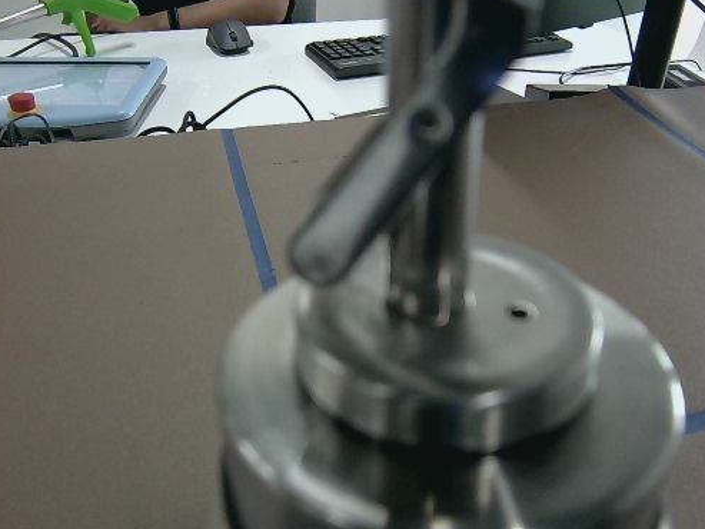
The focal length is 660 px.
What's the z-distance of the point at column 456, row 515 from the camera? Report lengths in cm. Maybe 13.9 cm.
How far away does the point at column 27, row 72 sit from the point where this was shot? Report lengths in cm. Its depth is about 91.8 cm.
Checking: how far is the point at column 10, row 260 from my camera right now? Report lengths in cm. The depth is 41.9 cm.
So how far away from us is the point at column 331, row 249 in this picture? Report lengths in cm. Roughly 12.5 cm.
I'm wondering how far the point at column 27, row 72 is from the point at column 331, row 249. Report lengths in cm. It's about 94.9 cm.
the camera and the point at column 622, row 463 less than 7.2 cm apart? no
